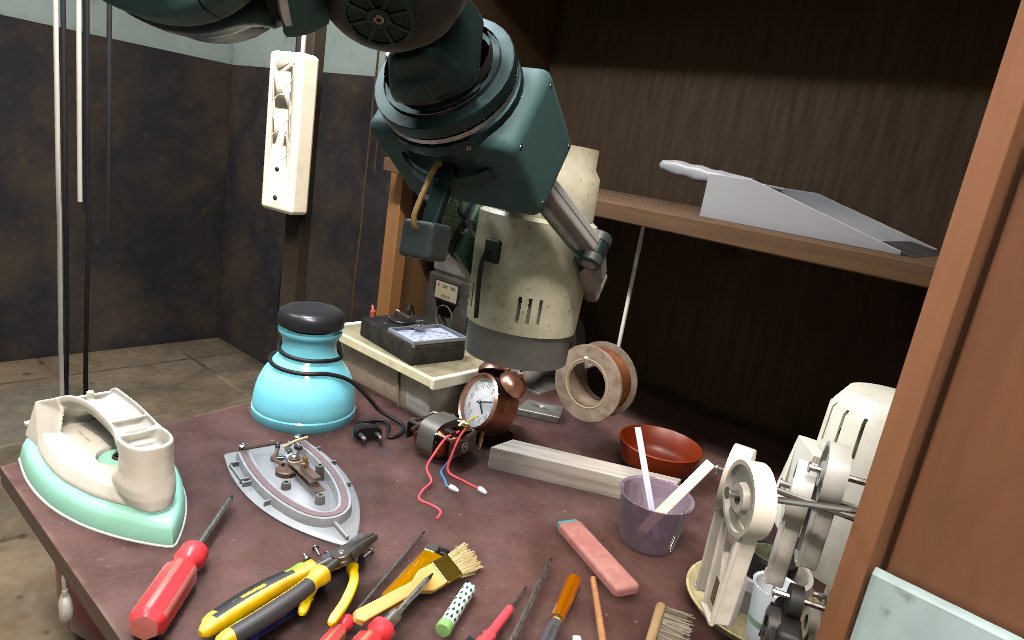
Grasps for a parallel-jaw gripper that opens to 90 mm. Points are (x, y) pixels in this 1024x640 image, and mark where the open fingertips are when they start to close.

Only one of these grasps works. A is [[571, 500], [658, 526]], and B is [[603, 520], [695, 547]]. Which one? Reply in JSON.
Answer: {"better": "B", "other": "slips"}

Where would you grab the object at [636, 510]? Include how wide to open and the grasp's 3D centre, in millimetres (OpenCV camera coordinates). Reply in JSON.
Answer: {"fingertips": [[603, 521], [693, 549]], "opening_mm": 88, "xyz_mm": [131, 208, 630]}

